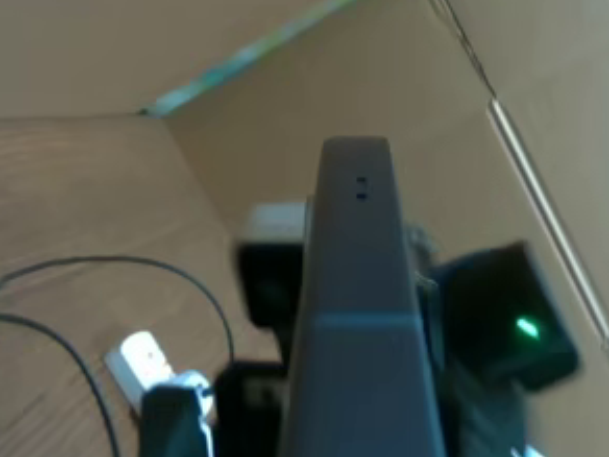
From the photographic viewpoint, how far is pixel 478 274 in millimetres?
314

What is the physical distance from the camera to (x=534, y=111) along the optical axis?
0.906m

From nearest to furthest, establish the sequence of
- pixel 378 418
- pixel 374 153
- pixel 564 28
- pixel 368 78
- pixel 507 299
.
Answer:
1. pixel 378 418
2. pixel 374 153
3. pixel 507 299
4. pixel 564 28
5. pixel 368 78

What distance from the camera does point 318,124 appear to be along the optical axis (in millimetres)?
989

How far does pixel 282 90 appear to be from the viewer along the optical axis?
99.5 cm

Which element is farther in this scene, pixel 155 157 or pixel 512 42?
pixel 155 157

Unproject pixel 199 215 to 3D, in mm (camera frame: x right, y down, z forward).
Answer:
(-151, -17, 1007)

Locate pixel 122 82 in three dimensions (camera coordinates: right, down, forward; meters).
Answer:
(-0.210, -0.169, 0.815)

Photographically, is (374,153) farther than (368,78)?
No

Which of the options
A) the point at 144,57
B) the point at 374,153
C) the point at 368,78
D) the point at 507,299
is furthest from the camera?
the point at 368,78

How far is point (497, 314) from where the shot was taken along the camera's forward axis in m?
0.301

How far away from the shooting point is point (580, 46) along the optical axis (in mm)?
877

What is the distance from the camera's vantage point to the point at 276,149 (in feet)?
3.326

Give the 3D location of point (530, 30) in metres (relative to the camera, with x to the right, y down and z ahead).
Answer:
(0.301, -0.263, 0.890)

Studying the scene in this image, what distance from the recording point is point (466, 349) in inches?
11.91

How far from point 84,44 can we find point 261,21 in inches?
10.77

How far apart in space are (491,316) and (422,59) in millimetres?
692

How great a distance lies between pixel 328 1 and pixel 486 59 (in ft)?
0.743

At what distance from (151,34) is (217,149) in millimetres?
331

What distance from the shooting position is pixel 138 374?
66.9 centimetres

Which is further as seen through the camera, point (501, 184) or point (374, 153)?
point (501, 184)

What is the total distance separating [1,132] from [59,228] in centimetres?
11.1

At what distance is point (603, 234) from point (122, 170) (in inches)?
25.54
